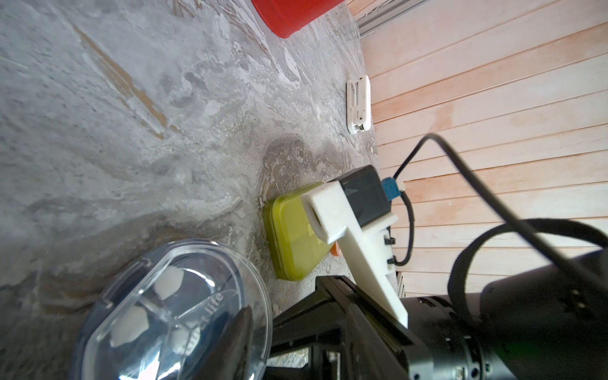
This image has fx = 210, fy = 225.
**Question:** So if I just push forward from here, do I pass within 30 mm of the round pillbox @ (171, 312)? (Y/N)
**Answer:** N

